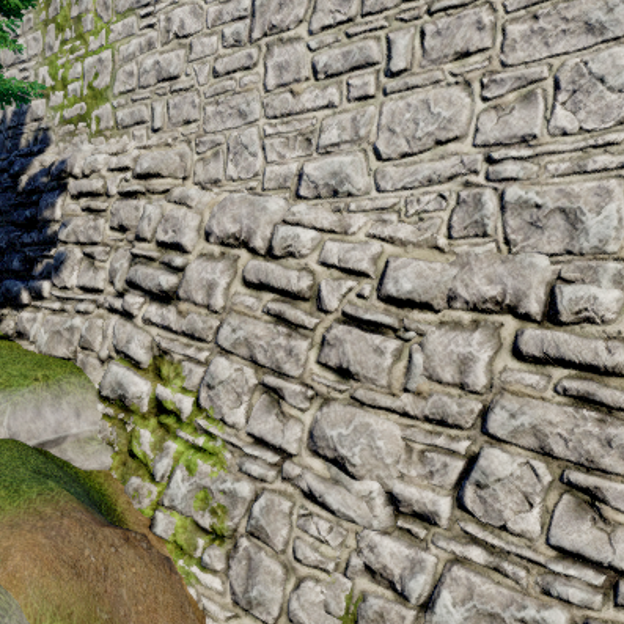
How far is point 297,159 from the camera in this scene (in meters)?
5.47

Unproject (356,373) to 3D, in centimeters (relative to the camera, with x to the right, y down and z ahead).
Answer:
(38, 55, 434)

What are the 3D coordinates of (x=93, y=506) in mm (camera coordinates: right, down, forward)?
(-1915, 1717, 4215)

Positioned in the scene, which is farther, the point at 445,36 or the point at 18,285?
the point at 18,285

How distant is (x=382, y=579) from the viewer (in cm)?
403

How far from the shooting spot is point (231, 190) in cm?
604

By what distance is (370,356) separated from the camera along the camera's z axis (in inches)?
170

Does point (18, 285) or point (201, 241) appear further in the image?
point (18, 285)

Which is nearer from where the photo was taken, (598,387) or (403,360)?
(598,387)

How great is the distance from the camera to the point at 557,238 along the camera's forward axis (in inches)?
156

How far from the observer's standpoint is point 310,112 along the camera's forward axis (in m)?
5.39

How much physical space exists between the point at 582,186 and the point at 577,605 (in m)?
3.01

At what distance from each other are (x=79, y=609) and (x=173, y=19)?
6.65m

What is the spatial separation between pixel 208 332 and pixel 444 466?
2.73 meters

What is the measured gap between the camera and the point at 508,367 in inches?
151

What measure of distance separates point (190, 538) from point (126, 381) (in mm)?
1945

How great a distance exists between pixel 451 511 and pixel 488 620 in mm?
800

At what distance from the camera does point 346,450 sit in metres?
4.27

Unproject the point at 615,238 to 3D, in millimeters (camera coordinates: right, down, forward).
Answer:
(2176, -508, 3727)

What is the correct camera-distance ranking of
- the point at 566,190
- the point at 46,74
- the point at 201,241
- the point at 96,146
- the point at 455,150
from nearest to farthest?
1. the point at 566,190
2. the point at 455,150
3. the point at 201,241
4. the point at 96,146
5. the point at 46,74

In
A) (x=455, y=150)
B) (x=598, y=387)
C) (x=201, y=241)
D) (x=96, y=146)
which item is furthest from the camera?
(x=96, y=146)

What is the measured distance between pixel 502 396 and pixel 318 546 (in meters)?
2.05

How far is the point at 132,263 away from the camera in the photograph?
20.5 feet
